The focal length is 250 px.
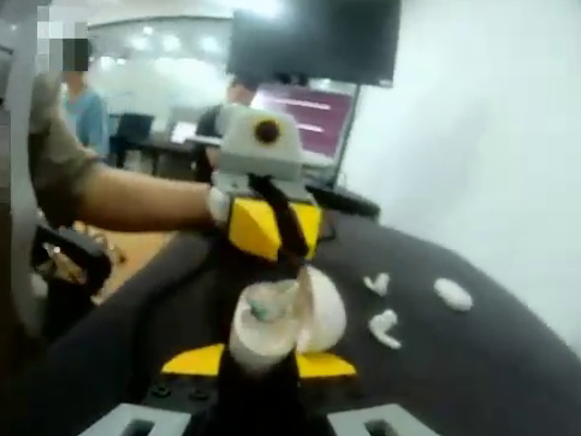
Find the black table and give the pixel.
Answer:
(499,363)

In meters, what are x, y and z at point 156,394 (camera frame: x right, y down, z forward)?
(-0.040, 0.055, 0.057)

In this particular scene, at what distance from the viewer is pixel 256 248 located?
0.444 ft

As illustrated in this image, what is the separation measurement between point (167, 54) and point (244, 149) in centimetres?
312.7

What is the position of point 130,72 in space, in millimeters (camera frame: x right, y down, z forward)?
(-1884, -1841, 2309)

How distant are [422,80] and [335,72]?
2.504ft

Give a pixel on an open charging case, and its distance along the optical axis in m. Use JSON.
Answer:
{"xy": [316, 308], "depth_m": 0.097}

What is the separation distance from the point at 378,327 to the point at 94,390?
18.2 centimetres

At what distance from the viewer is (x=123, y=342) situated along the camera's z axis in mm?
96

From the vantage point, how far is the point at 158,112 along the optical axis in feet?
8.099

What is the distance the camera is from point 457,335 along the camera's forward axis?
0.639ft

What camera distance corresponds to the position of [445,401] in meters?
0.107

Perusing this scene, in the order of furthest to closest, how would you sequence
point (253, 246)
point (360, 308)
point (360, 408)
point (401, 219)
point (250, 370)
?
1. point (401, 219)
2. point (360, 308)
3. point (253, 246)
4. point (250, 370)
5. point (360, 408)

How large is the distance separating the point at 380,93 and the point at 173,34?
8.042 feet

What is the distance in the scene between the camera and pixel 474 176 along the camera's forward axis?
66.9 cm

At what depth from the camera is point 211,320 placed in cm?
14.0

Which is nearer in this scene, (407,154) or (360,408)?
(360,408)

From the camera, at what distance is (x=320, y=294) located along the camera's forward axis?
4.02 inches

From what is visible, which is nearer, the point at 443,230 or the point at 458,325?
the point at 458,325
